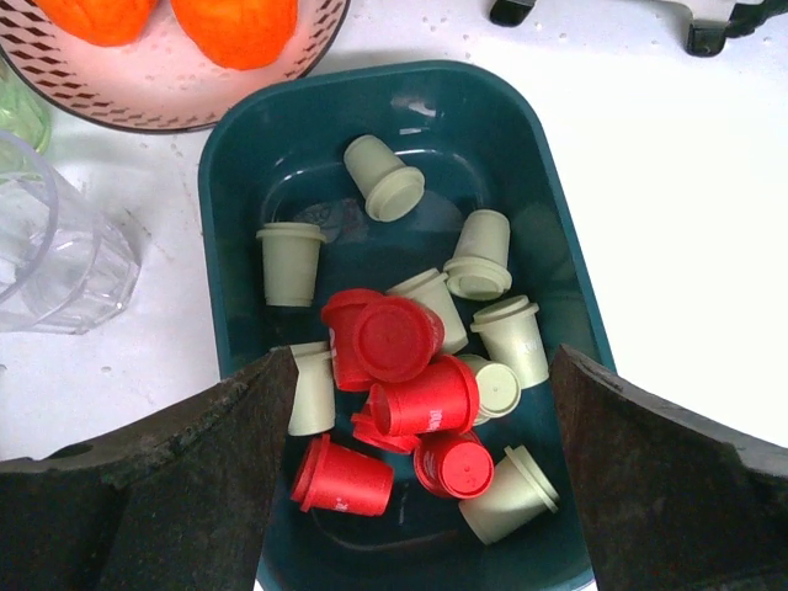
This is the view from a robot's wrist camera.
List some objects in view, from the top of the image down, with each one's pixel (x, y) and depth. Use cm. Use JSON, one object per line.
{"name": "orange fruit", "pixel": [239, 35], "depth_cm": 25.8}
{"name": "pink bowl", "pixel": [161, 81], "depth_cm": 29.2}
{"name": "green glass", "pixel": [22, 113], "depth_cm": 27.1}
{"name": "dark green plastic bin", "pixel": [477, 142], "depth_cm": 27.4}
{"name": "beige plastic capsule", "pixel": [390, 188], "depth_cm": 25.3}
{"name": "beige plastic capsule", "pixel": [289, 250], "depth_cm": 24.7}
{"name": "clear plastic cup", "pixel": [65, 267], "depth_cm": 20.3}
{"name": "beige plastic capsule", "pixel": [477, 270], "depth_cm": 24.6}
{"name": "beige plastic capsule", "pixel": [427, 288], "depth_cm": 24.1}
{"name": "beige plastic capsule", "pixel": [509, 330], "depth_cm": 24.0}
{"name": "beige plastic capsule", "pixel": [499, 385], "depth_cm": 22.5}
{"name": "beige plastic capsule", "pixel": [313, 413], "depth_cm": 23.4}
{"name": "beige plastic capsule", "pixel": [518, 491], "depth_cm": 22.5}

